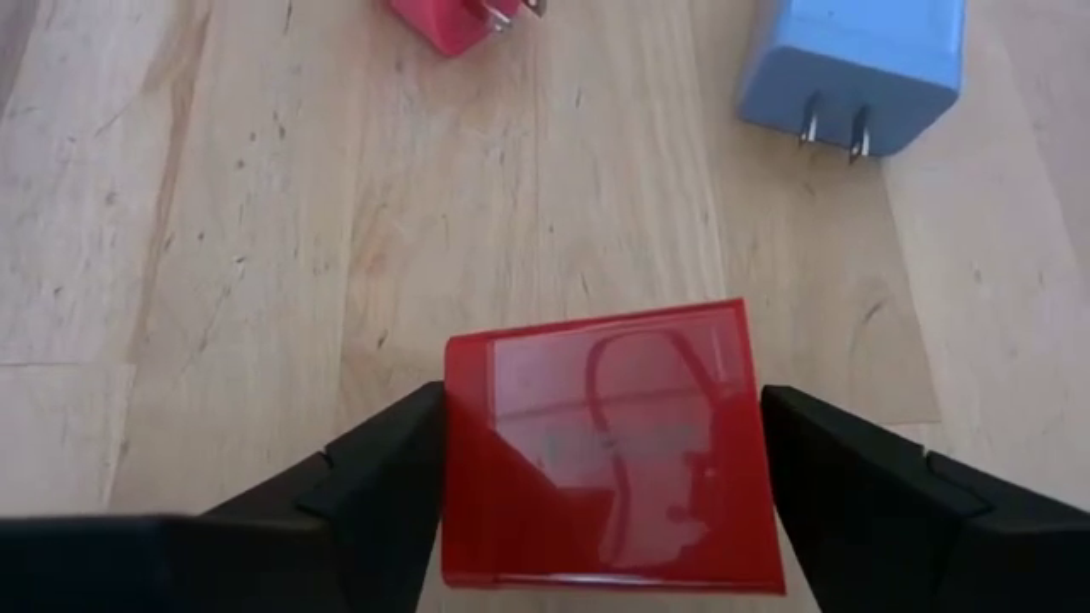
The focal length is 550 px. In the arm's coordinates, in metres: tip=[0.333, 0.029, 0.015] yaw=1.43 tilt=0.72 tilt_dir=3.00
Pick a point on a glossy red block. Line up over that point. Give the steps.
Glossy red block: pixel (600, 446)
Going straight down, the gripper lands at: (601, 400)
Offset right in the image: about -0.003 m
Offset up in the image: about -0.010 m
Image right, in the arm's axes = (cos(yaw), sin(yaw)) = (cos(1.43), sin(1.43)) = (0.140, 0.990)
Image up, in the arm's axes = (-sin(yaw), cos(yaw)) = (-0.990, 0.140)
Move = offset right * image right + offset up * image up = -0.003 * (0.140, 0.990) + (-0.010) * (-0.990, 0.140) = (0.009, -0.004) m
New position = tip + move = (0.333, 0.029) + (0.009, -0.004) = (0.342, 0.025) m
Length of the move = sqrt(0.009^2 + (-0.004)^2) = 0.010 m
Already lined up (within 0.02 m)? 0.010 < 0.02, so yes
